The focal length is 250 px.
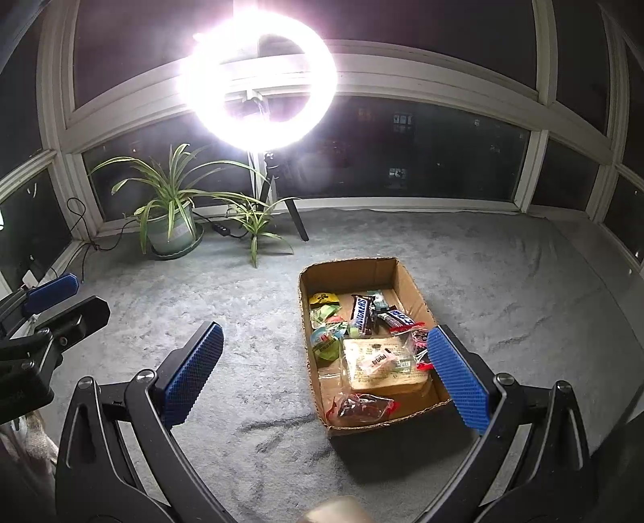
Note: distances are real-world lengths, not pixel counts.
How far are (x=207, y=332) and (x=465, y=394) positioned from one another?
106 millimetres

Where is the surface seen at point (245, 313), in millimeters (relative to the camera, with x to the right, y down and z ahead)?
(-133, 100, 400)

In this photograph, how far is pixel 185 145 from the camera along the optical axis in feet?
1.25

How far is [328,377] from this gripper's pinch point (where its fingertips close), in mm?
220

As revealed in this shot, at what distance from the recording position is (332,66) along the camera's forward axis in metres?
0.32

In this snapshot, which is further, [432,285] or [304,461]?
[432,285]

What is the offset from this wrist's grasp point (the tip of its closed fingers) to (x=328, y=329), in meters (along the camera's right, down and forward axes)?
(0.006, 0.072, 0.221)

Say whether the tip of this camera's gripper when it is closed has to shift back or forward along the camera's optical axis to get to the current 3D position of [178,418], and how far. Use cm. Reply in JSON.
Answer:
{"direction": "back", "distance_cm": 7.0}

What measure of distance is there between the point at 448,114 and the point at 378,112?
206 millimetres

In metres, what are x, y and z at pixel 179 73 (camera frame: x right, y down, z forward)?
(-0.339, -0.426, 0.390)

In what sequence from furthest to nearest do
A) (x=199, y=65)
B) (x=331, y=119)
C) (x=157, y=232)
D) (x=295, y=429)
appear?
1. (x=331, y=119)
2. (x=157, y=232)
3. (x=199, y=65)
4. (x=295, y=429)

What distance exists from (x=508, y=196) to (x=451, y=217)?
31.7 centimetres

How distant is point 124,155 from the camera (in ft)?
1.76

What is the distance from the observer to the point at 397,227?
606 millimetres

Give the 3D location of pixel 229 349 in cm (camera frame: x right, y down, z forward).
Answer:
(-14.5, 14.6, 34.2)

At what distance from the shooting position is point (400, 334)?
0.32 meters

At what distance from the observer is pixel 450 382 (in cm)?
8.0

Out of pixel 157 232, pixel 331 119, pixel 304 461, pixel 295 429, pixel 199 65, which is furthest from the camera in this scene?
pixel 331 119

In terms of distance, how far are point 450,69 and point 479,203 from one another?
0.45 metres

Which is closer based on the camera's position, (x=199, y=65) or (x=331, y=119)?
(x=199, y=65)

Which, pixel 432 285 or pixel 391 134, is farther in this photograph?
pixel 391 134

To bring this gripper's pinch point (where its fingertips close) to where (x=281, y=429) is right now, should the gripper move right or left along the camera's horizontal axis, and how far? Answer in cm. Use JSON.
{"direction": "left", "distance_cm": 5.3}

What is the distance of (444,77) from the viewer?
42.7cm

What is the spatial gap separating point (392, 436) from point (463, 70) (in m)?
0.80

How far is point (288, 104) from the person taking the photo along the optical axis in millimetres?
505

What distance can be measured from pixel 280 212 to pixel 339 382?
49.2 centimetres

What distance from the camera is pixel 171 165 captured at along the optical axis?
1.403 ft
